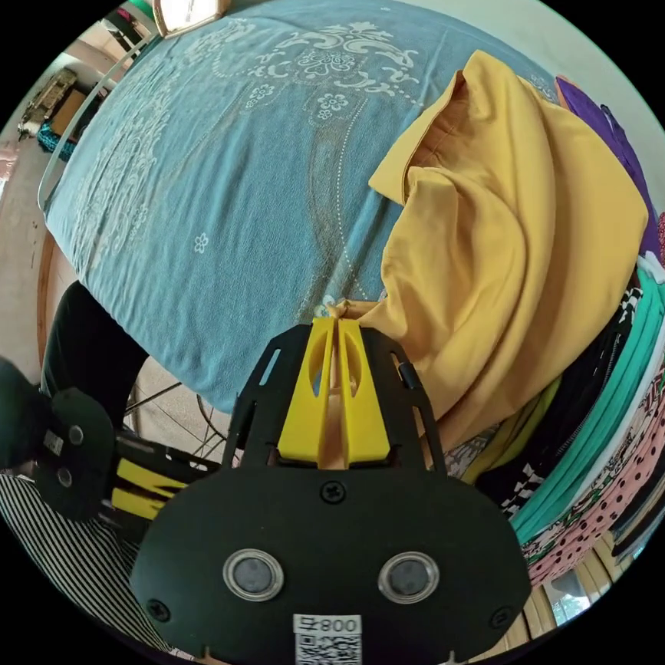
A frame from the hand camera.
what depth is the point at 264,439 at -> 6.2 cm.
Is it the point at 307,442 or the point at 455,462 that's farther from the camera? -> The point at 455,462.
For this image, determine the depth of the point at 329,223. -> 20.5 cm.
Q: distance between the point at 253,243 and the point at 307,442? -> 21.7 cm.
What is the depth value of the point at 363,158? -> 18.9 cm.
